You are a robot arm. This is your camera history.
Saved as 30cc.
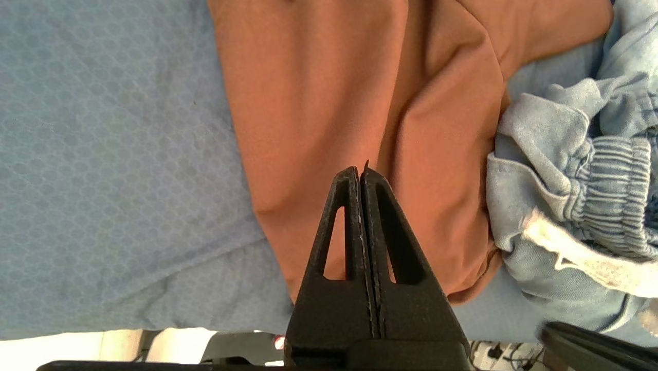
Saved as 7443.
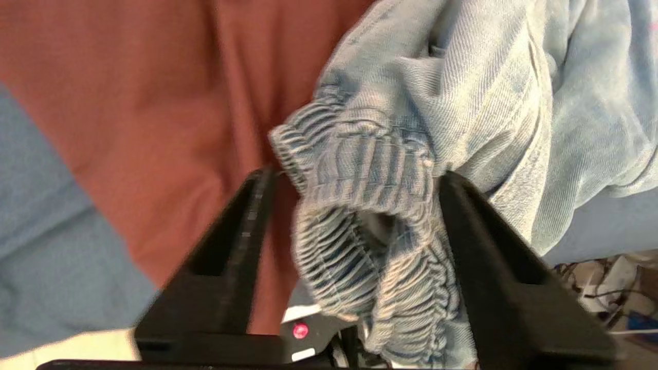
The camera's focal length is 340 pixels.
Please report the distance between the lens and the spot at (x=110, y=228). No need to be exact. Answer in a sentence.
The spot at (x=110, y=228) sits about 208 millimetres away.
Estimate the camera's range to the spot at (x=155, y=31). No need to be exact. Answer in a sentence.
The camera is 175 millimetres from the spot at (x=155, y=31).
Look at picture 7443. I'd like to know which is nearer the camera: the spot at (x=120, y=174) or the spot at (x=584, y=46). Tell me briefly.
Closer: the spot at (x=120, y=174)
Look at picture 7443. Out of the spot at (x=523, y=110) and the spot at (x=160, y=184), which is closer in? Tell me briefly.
the spot at (x=523, y=110)
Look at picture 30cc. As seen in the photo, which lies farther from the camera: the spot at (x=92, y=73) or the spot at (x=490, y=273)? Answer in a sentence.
It would be the spot at (x=490, y=273).
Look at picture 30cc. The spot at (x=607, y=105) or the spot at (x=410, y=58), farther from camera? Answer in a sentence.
The spot at (x=607, y=105) lies farther out.
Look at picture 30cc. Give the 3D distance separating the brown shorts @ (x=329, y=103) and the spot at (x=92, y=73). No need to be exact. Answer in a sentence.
It's about 138 millimetres.
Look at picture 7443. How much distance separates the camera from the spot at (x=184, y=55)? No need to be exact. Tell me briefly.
Maybe 183 millimetres.
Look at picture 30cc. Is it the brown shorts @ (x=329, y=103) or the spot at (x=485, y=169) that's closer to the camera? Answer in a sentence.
The brown shorts @ (x=329, y=103) are the nearer one.
